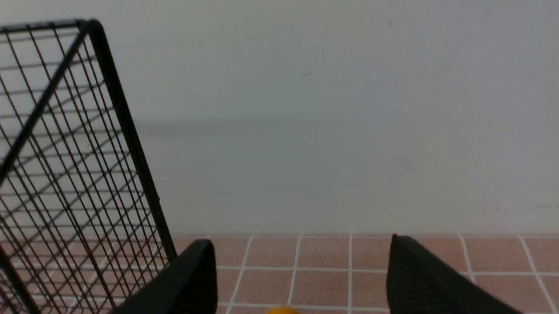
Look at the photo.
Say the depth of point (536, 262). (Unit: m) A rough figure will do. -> 0.44 metres
